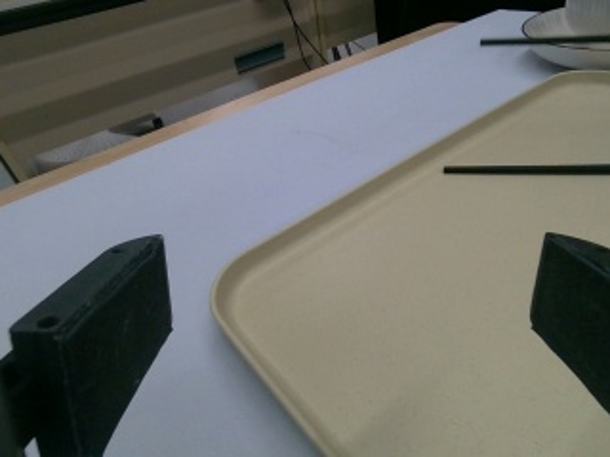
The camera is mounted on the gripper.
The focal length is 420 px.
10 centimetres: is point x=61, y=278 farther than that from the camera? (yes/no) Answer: Yes.
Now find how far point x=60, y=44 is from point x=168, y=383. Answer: 124.5 centimetres.
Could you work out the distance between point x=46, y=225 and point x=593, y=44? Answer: 49.3 centimetres.
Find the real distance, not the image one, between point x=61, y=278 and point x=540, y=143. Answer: 33.3 centimetres.
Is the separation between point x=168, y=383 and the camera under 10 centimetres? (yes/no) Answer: No.
